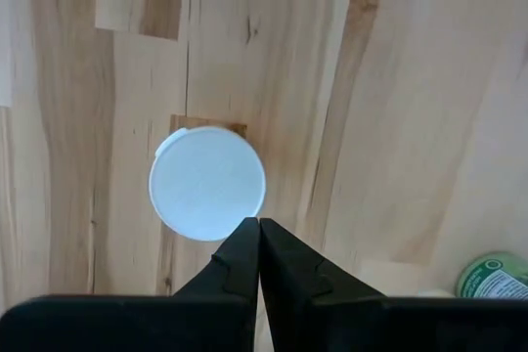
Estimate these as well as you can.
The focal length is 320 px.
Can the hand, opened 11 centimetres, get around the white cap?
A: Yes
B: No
A
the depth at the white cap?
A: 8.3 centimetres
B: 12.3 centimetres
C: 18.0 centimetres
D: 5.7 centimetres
B
